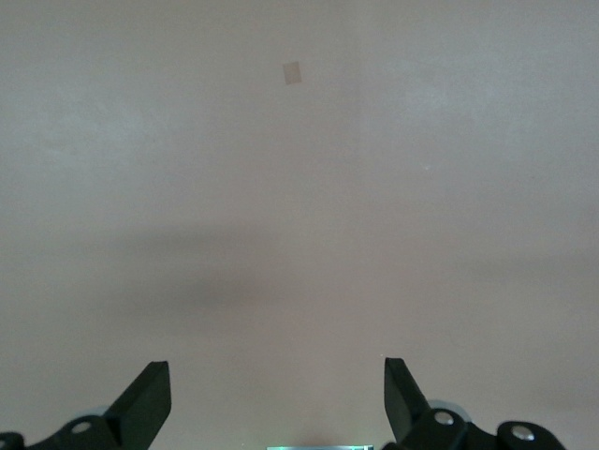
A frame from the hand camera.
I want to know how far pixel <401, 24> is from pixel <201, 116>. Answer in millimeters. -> About 320 mm.
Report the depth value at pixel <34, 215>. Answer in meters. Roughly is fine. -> About 0.59 m.
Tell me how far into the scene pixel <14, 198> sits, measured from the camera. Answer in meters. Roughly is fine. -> About 0.59 m.
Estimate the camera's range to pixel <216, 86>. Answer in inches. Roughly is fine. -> About 21 in.
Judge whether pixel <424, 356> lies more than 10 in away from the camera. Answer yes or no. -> Yes.
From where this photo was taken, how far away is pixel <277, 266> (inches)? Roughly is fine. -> About 23 in.
